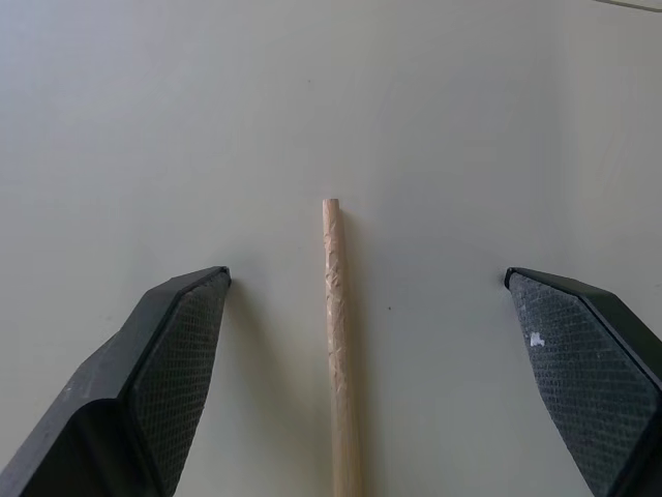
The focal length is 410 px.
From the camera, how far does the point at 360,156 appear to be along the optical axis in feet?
0.375

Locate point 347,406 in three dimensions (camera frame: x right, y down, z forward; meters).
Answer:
(0.004, 0.037, 0.096)

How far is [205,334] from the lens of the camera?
0.275ft

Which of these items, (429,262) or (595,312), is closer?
(595,312)

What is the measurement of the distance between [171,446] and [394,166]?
3.37 inches

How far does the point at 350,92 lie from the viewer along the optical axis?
0.392ft

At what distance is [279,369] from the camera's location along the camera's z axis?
0.100 m

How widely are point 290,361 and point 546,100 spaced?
0.357ft

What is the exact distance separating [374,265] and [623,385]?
0.059 m

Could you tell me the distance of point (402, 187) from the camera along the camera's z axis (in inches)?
4.42

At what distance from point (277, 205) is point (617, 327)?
0.263 ft

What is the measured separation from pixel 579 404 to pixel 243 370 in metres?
0.072

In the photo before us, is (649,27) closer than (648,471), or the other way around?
(648,471)

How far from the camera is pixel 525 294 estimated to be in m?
0.094

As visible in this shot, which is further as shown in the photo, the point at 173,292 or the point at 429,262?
the point at 429,262

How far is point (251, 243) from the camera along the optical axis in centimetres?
10.8

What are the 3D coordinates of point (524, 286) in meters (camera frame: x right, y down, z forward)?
(0.045, 0.009, 0.094)

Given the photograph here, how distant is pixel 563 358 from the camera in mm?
78

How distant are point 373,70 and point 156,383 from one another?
10.3 cm

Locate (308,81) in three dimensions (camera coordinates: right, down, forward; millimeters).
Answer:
(-7, -50, 121)

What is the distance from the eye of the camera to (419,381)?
10.0 cm
